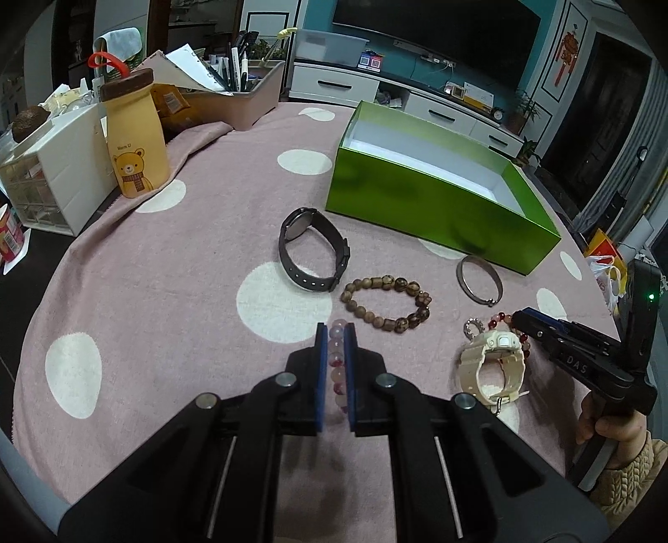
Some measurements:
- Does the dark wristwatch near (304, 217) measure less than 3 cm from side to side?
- no
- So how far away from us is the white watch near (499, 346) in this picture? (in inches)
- 6.0 in
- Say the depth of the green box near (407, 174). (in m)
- 0.211 m
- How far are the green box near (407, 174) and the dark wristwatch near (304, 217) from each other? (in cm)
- 9.8 cm
